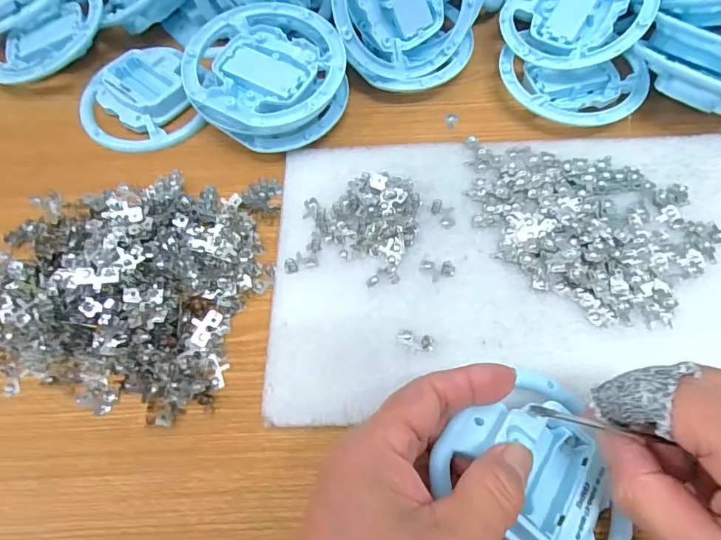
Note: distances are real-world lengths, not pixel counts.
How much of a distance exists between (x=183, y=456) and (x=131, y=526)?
40 millimetres

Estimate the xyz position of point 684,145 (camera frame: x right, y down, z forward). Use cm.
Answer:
(22.8, -8.8, 34.1)

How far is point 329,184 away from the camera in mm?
335

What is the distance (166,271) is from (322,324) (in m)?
0.099

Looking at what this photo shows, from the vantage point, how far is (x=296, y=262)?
30.9 cm

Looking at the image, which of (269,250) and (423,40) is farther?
(423,40)

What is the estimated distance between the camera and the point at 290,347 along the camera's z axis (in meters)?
0.286

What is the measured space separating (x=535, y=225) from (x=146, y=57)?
31.8 cm

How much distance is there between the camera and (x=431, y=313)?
29.1 cm

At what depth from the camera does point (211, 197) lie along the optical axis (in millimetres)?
344

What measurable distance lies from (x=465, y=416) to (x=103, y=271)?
217 millimetres

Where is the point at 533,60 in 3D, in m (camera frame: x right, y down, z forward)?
(0.126, -0.153, 0.355)

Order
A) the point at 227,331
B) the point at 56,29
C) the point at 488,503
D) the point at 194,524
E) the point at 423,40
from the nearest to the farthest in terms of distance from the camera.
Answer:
the point at 488,503 < the point at 194,524 < the point at 227,331 < the point at 423,40 < the point at 56,29

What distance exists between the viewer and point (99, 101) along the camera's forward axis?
1.252 feet

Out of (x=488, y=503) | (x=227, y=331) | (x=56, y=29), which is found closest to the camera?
(x=488, y=503)

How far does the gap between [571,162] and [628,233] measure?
63 millimetres

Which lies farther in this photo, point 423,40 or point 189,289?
point 423,40

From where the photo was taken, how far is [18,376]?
11.75 inches

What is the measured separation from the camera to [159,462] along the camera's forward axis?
0.886 feet

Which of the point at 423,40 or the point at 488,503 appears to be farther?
the point at 423,40

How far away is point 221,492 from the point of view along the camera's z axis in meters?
0.263

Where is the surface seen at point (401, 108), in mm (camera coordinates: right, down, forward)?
(32, -124, 380)

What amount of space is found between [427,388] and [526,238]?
0.441 ft
